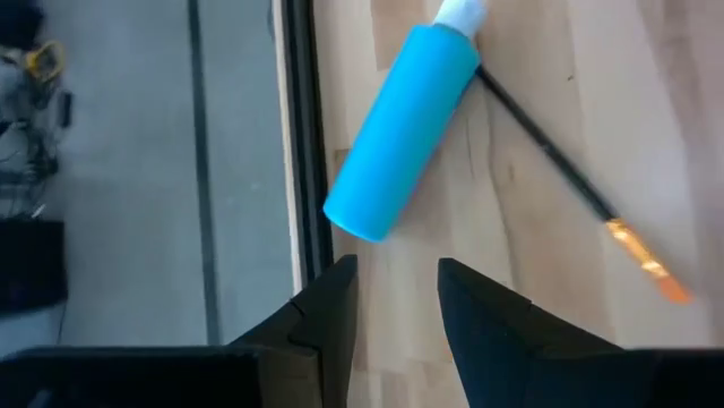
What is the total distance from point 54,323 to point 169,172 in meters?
1.203

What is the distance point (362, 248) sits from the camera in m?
0.281

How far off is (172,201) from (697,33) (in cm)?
178.6

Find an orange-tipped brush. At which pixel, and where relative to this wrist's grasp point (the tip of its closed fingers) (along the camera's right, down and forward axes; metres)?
(577,186), offset (0.115, -0.031, 0.106)

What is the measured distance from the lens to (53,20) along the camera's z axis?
6.882 ft

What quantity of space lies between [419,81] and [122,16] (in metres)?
2.228

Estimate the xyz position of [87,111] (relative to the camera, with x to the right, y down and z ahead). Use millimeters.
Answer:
(-1490, -514, 1946)

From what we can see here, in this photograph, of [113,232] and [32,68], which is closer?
[113,232]

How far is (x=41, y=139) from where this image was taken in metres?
2.114

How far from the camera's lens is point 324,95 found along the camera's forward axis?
0.300 metres

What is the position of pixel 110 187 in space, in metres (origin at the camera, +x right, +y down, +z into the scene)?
(-1.296, -0.101, 1.846)

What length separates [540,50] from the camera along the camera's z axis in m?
0.230

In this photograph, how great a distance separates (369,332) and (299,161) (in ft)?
0.468

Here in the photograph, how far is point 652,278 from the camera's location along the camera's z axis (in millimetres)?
201

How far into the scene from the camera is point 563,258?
221mm

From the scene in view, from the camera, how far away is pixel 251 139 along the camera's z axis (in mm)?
1438

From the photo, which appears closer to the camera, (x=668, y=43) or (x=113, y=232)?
(x=668, y=43)

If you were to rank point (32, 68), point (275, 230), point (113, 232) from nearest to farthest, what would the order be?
point (275, 230) → point (113, 232) → point (32, 68)
